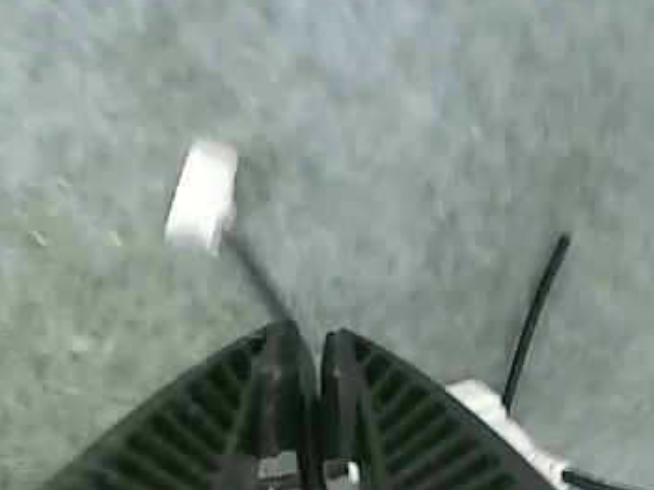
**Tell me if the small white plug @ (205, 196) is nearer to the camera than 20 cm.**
no

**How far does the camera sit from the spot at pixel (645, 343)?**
approximately 33.2 cm

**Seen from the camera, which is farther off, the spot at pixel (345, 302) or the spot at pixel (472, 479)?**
the spot at pixel (345, 302)

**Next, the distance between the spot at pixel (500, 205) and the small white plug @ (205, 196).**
approximately 10.7 cm

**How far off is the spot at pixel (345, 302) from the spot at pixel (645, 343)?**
approximately 12.8 cm

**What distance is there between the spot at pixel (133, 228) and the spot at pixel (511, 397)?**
approximately 15.3 cm

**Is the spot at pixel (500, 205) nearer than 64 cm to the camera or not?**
yes

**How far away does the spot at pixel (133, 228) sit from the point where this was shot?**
approximately 27.1 cm

